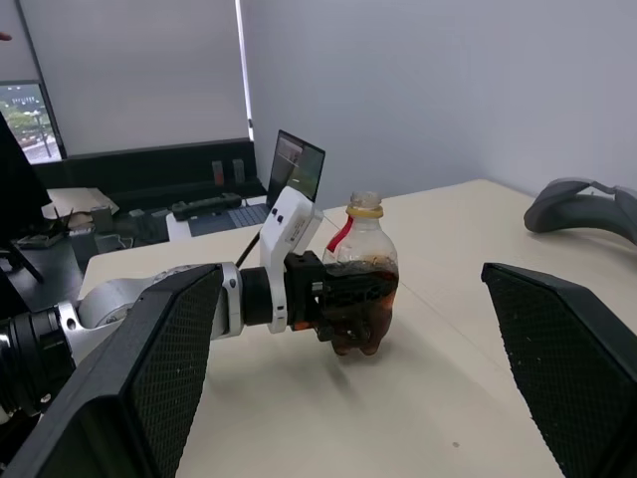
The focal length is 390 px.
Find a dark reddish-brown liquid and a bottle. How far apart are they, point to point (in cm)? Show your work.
Dark reddish-brown liquid: pixel (361, 288), depth: about 33.7 cm
Bottle: pixel (361, 256), depth: about 34.3 cm
Offset in the image plane: about 2.7 cm
Depth offset = 34.3 - 33.7 = 0.6 cm
Distance = sqrt(offset in the image plane^2 + depth offset^2) = sqrt(2.7^2 + 0.6^2) = 2.8 cm
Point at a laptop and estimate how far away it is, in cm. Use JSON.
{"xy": [297, 164], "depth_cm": 100.7}
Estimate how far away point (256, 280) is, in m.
0.323
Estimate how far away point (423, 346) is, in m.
0.387
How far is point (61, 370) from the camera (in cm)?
25.9
